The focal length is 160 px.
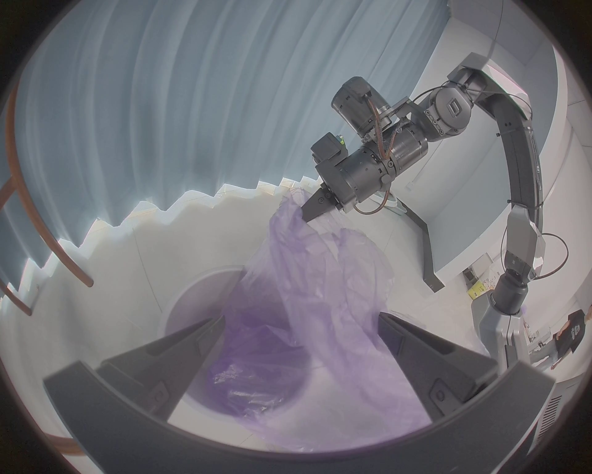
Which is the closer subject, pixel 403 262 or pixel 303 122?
pixel 303 122

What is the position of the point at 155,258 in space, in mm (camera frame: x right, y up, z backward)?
(-456, -68, -415)

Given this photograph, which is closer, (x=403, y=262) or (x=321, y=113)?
(x=321, y=113)

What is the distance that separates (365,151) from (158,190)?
0.64m

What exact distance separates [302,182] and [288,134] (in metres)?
0.45

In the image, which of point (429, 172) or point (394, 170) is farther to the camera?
point (429, 172)

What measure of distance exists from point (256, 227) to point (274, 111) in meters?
0.50

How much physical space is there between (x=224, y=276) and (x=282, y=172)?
786 millimetres

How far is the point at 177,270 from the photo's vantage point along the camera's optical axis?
42.8 centimetres

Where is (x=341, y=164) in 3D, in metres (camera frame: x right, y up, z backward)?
(0.058, 0.092, -0.185)

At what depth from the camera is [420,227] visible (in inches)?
68.22

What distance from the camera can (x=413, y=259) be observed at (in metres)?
1.08

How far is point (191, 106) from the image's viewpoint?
0.39 meters

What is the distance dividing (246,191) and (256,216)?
208 millimetres

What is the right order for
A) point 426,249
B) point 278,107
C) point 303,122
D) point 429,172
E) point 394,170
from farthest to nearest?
point 429,172 > point 426,249 > point 303,122 > point 278,107 > point 394,170

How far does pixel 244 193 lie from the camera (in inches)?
32.41

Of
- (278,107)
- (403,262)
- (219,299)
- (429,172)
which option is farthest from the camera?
(429,172)

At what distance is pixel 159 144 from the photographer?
0.34 metres

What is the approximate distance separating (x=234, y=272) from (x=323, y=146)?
236 millimetres

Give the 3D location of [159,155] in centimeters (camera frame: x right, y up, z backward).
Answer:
(-41.8, 25.2, -36.3)

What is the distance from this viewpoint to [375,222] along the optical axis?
1.21 m

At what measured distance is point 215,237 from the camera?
568mm

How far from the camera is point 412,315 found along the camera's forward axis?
672mm
